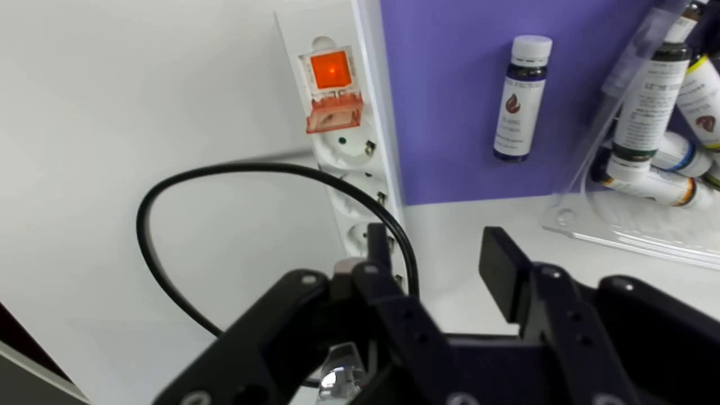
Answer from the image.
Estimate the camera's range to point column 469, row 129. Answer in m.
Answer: About 0.297 m.
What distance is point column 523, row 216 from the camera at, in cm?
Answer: Somewhere near 33.5 cm.
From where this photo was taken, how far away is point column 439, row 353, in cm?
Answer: Estimated at 8.3 cm.
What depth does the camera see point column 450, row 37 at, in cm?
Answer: I'd say 26.4 cm.
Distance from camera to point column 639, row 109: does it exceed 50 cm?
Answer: no
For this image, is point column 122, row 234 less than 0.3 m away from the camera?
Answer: no
